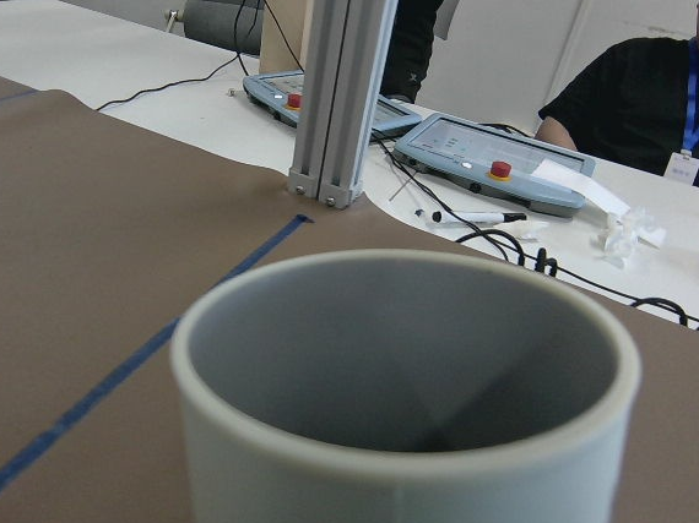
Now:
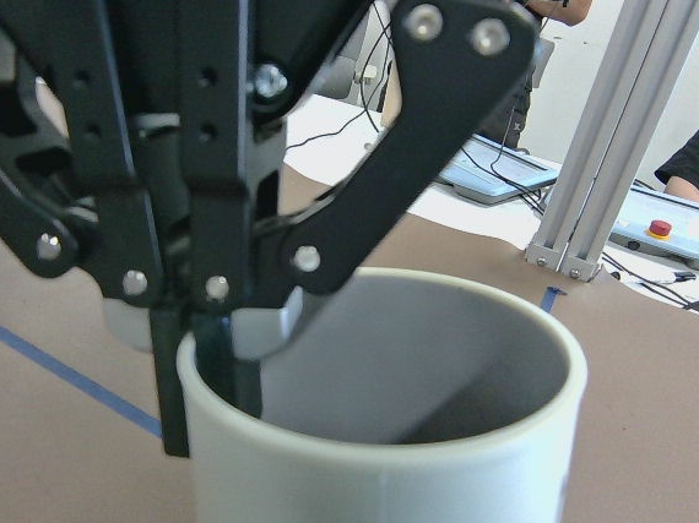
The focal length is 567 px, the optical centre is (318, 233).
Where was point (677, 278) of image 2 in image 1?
[505, 219]
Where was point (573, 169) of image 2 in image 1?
[311, 86]
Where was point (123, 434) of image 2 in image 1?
out of view
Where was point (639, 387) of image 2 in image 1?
hidden
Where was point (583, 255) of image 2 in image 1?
[336, 181]
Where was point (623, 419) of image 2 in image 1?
hidden
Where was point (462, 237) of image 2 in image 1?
[234, 167]
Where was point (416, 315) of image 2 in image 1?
out of view
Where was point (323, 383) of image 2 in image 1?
out of view
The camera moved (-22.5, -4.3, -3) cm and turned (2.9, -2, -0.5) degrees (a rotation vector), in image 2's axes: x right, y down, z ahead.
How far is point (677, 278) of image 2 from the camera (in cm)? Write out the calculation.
In image 1: (505, 219)
Lens distortion: small
Corrected for the turn = (505, 219) rotated by (-2.9, 2, 0.5) degrees = (527, 249)
Disparity in x = 527 - 677 = -150 px
Pixels from centre = 527 - 318 = 209 px
Depth = (focal length * move right - pixels from centre * move ahead) / disparity = (567 * (-22.5) - 209 * (-3)) / (-150) = (-12757.5 - (-627)) / (-150) = -12130.5 / (-150) = 80.9 cm
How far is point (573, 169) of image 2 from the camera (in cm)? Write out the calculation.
In image 1: (311, 86)
Lens distortion: small
Corrected for the turn = (311, 86) rotated by (-2.9, 2, 0.5) degrees = (332, 116)
Disparity in x = 332 - 573 = -241 px
Pixels from centre = 332 - 318 = 14 px
Depth = (focal length * move right - pixels from centre * move ahead) / disparity = (567 * (-22.5) - 14 * (-3)) / (-241) = (-12757.5 - (-42)) / (-241) = -12715.5 / (-241) = 52.8 cm
